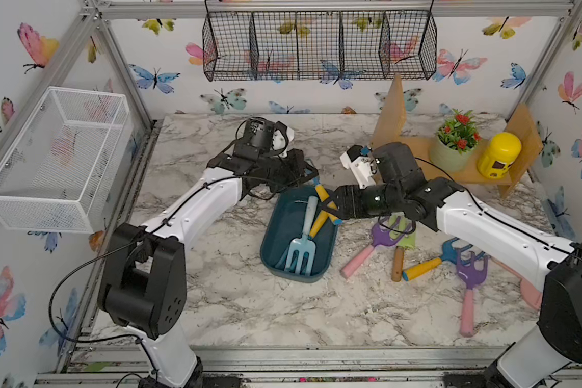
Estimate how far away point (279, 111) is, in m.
1.265
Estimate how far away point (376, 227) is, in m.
0.979
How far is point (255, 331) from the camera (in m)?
0.836
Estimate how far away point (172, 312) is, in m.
0.494
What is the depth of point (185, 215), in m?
0.529
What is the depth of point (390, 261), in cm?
93.4
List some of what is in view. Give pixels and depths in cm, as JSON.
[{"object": "potted red flower plant", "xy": [460, 124], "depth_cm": 90.1}, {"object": "yellow canister", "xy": [503, 149], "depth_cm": 92.1}]
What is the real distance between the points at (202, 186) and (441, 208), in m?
0.369
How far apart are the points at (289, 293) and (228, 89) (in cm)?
65.0
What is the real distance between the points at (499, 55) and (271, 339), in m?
0.945
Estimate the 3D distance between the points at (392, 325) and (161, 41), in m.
0.920
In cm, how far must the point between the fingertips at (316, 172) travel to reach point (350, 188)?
15.8
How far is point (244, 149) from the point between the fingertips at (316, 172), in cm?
21.9
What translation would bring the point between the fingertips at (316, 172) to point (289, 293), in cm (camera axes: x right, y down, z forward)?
-6.2, 28.1, 1.3
